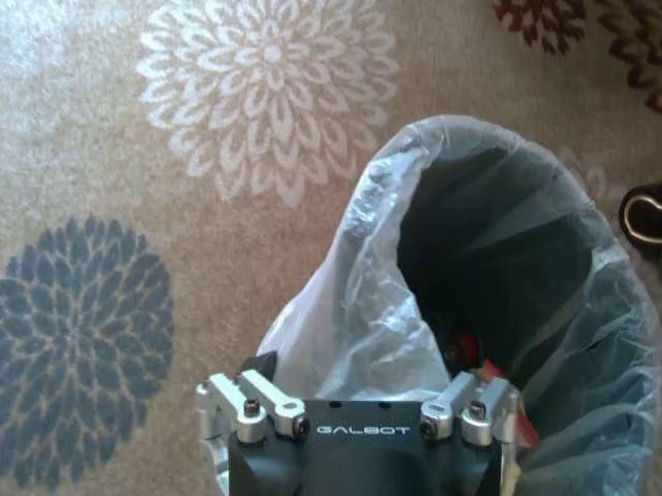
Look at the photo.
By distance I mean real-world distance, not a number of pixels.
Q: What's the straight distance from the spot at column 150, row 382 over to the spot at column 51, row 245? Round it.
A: 9 in.
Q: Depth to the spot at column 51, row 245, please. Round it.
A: 20 in.
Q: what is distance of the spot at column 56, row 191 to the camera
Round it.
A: 20 in.
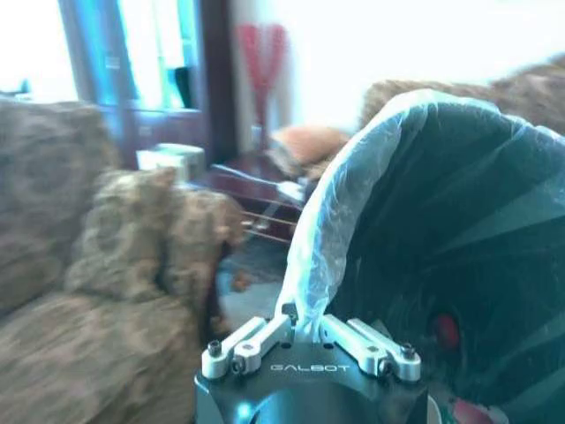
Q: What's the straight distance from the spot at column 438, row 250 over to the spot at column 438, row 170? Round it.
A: 3 in.
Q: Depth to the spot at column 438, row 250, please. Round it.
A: 11 in.
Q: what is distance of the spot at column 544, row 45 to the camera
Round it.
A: 61 in.
